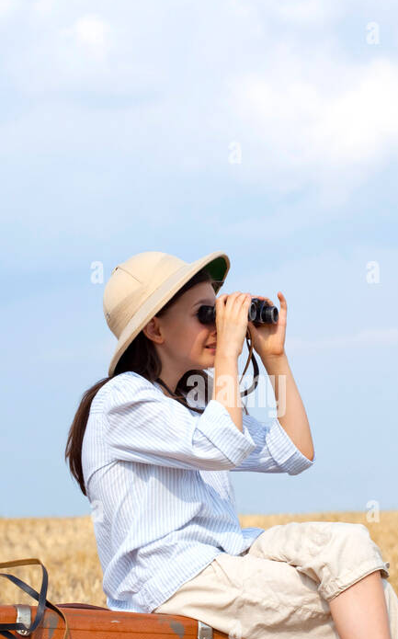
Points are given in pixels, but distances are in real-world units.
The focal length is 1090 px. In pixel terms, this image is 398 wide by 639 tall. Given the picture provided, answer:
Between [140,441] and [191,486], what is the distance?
0.33m

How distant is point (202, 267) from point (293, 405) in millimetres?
669

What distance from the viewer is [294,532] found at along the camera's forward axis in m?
3.89

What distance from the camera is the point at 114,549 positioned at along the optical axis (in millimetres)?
4012

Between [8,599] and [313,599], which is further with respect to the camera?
[8,599]

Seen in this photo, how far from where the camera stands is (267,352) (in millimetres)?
4297

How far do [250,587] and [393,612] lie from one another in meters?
0.57

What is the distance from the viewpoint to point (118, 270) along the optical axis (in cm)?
432

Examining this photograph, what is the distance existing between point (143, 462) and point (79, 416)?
425 millimetres

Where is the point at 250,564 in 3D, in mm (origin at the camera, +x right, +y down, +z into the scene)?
(182, 865, 3810)

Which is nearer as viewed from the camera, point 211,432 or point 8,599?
point 211,432

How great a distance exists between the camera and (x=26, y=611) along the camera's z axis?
363 cm

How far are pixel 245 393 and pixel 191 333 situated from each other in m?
0.32

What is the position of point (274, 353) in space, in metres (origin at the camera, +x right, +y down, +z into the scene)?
(0.30, 0.13, 4.30)

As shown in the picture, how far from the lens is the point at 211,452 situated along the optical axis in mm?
3683

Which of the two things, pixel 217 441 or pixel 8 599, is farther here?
pixel 8 599

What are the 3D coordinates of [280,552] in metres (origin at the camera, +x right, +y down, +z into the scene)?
(0.29, 0.83, 3.85)

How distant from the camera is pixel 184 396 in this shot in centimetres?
428

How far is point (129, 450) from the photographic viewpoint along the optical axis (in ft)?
12.8

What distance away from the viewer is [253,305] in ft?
13.9

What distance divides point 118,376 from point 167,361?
0.25 meters
